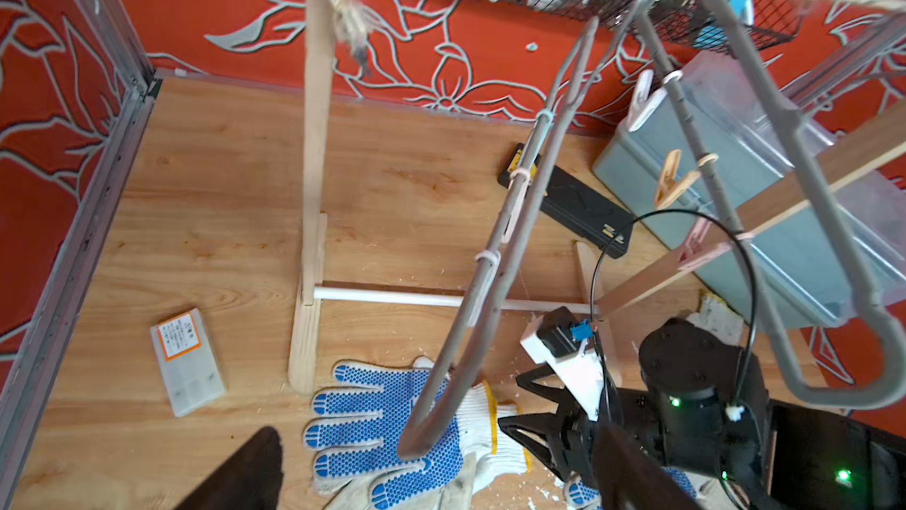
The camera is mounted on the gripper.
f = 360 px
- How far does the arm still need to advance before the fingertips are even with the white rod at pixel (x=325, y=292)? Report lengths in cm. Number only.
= 31.1
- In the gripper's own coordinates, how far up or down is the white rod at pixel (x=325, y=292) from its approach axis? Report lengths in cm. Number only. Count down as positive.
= 16.9
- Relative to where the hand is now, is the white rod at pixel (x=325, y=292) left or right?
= left
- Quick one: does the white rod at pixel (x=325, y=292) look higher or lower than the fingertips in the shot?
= higher
